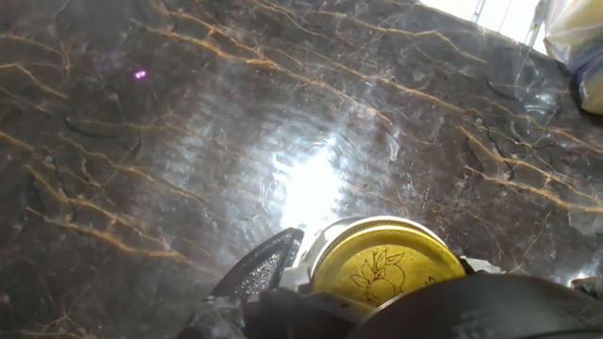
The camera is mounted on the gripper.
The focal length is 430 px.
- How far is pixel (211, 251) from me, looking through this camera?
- 283 millimeters
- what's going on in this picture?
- a dark gripper is at a round yellow lid with a fruit design, over a shiny dark surface with orange-brown veins.
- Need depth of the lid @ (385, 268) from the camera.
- 176 millimeters
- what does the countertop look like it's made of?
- polished marble or a marble-look material
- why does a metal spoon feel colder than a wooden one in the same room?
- metal conducts heat away from your hand faster than wood does.
